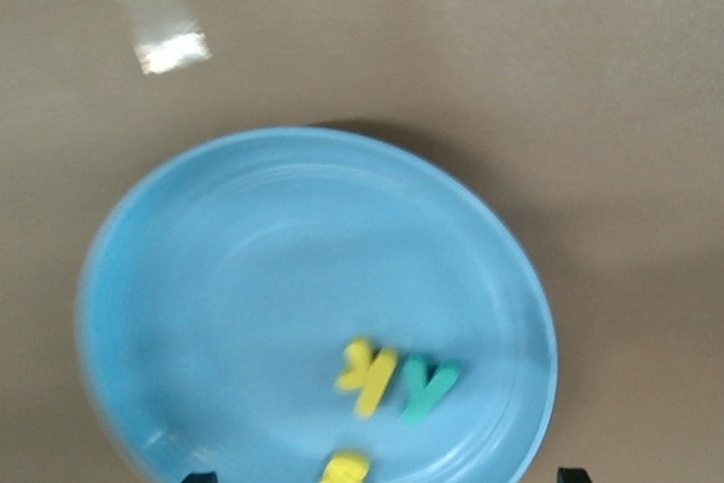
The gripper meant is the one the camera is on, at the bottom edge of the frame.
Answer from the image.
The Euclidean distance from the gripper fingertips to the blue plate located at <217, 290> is 12.4 cm.
